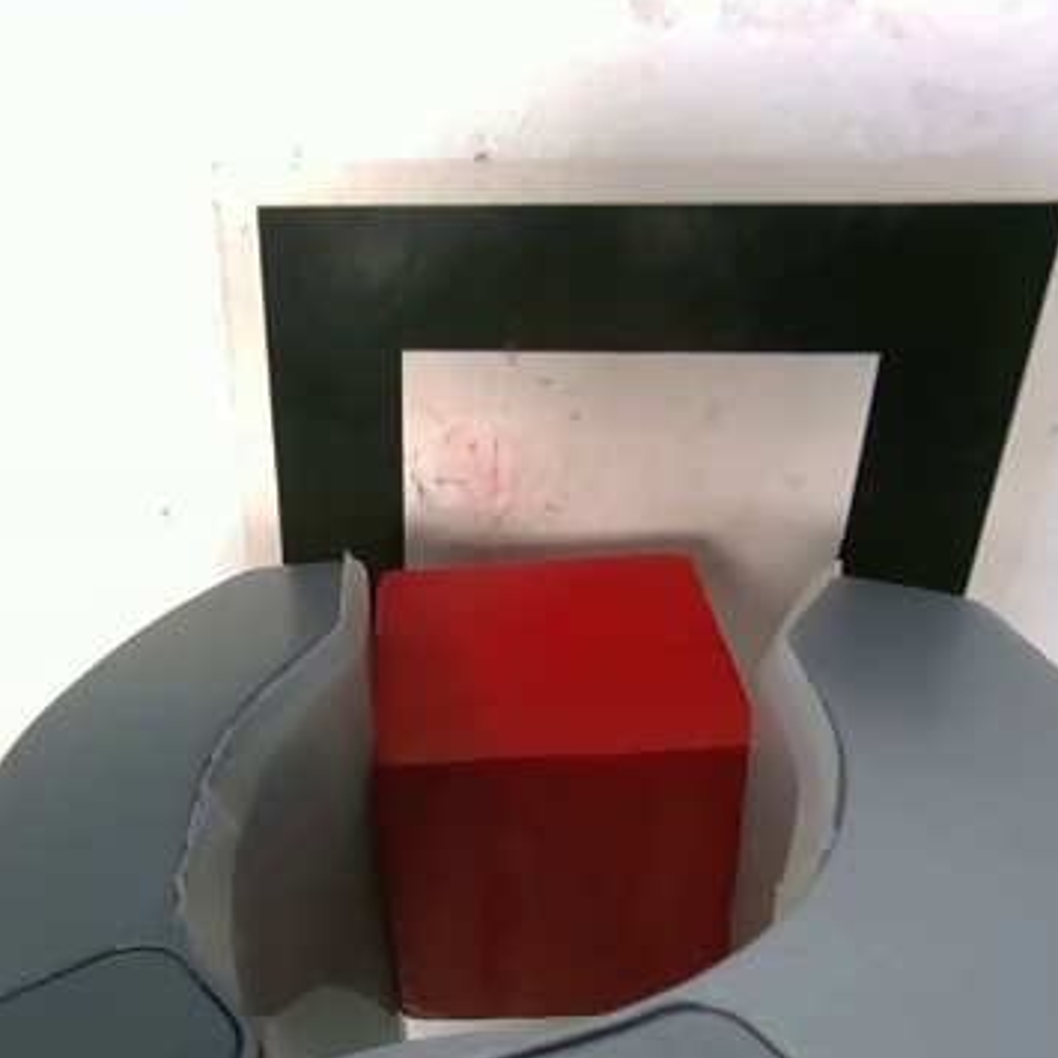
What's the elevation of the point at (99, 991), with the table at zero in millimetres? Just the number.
103
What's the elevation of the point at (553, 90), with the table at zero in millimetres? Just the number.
0
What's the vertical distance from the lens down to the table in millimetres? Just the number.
153
